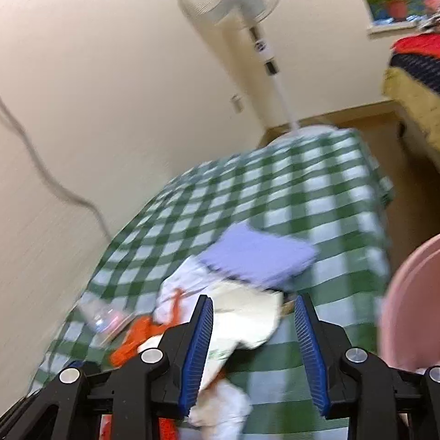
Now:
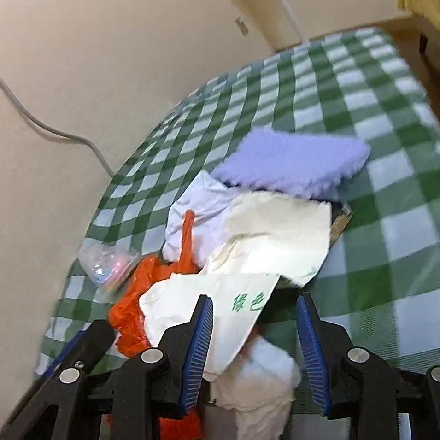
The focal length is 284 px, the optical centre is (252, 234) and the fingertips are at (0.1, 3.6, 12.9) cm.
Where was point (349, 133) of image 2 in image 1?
[304, 238]
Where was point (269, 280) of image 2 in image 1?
[231, 343]
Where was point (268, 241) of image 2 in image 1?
[235, 315]
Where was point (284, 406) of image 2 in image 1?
[237, 423]
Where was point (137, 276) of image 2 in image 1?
[134, 331]
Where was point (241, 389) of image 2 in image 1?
[208, 411]
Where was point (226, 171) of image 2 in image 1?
[209, 258]
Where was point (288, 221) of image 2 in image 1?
[250, 303]
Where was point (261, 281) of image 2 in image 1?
[226, 343]
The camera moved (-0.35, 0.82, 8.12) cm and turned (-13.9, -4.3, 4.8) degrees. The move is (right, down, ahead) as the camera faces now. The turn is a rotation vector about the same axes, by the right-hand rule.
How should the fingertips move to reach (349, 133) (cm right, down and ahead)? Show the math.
In image 1: (304, 238)
Lens distortion: too large to triangulate
Depth by eye ≈ 23.2 cm
Right of the camera ≈ 8.6 cm
Down from the camera ≈ -9.0 cm
From the fingertips = (right, down, depth) - fingertips = (8.6, -9.0, 23.2) - (0.1, 3.6, 12.9) = (8.5, -12.6, 10.3) cm
If I closed now, would that point be between the fingertips? no
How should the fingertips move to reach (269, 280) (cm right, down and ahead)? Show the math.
In image 1: (231, 343)
Lens distortion: too large to triangulate
Depth by eye ≈ 13.5 cm
Right of the camera = (x - centre x) × depth / focal length = (269 - 252) × 13.5 / 284 = 0.8 cm
Down from the camera = (y - centre y) × depth / focal length = (280 - 234) × 13.5 / 284 = 2.2 cm
From the fingertips = (right, down, depth) - fingertips = (0.8, 2.2, 13.5) - (0.1, 3.6, 12.9) = (0.7, -1.4, 0.6) cm
If I closed now, would that point be between the fingertips? maybe
